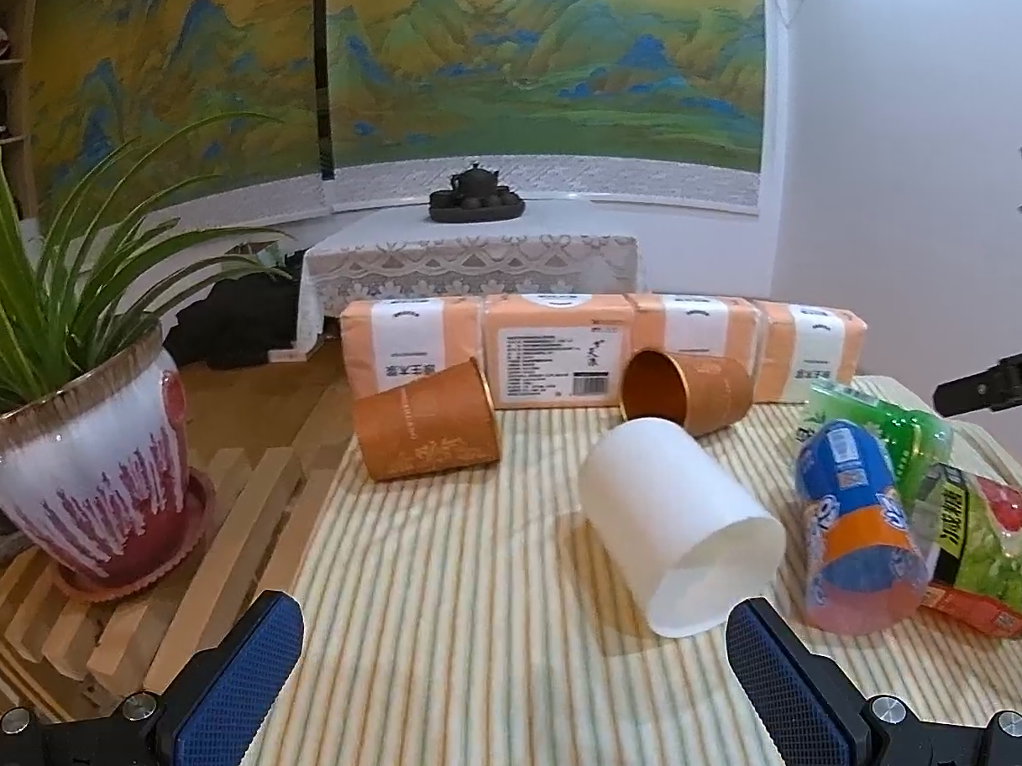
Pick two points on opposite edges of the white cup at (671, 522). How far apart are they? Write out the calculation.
Actual size ≈ 6.5 cm
Opposite edges: (617, 563), (732, 477)
Apparent size = √((732 - 617)² + (563 - 477)²) = 144 px
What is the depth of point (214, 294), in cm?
128.8
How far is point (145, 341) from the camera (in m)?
0.237
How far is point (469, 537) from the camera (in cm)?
29.2
